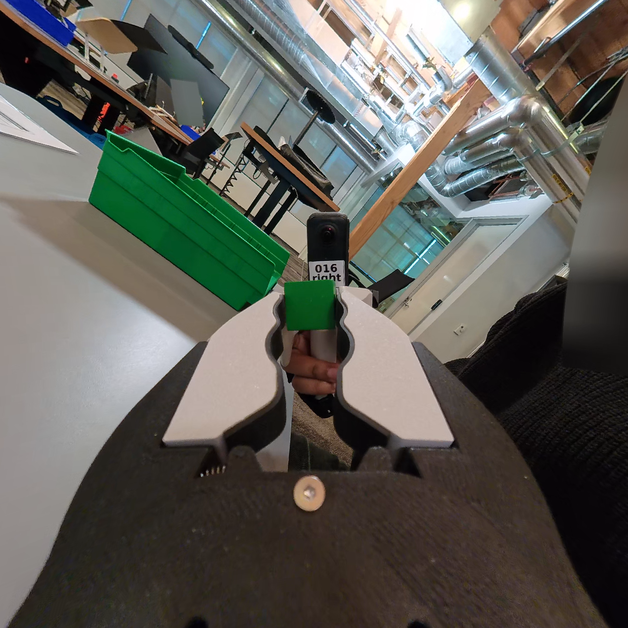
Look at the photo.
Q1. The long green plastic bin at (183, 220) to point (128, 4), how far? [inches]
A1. 314.2

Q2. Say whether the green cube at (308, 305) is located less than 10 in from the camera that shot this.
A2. Yep

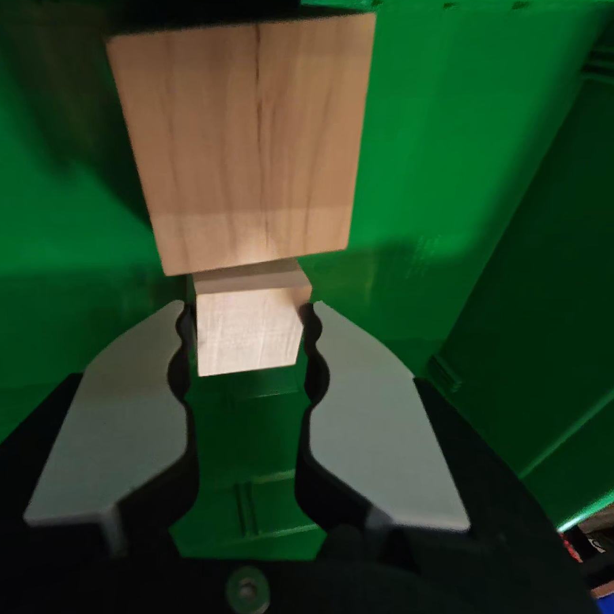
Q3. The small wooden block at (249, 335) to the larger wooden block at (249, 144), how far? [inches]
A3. 2.6

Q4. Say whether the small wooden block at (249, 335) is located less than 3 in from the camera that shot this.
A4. Nope

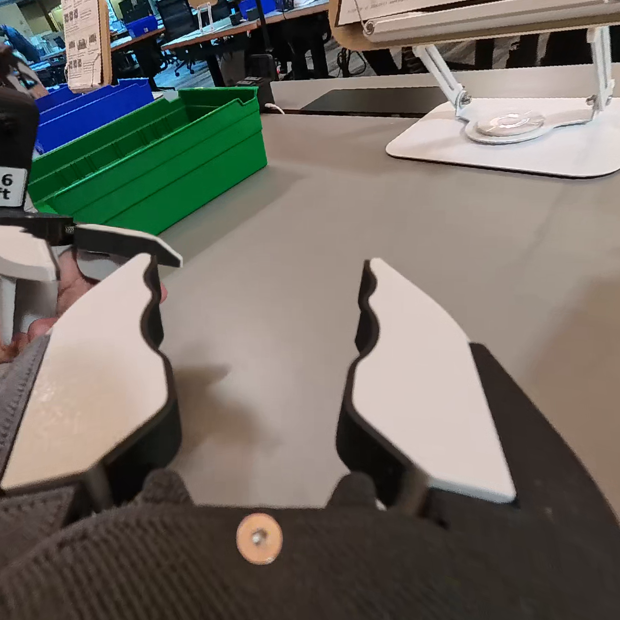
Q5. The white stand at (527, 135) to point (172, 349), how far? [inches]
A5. 16.2

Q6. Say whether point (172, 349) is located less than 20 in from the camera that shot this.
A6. Yep

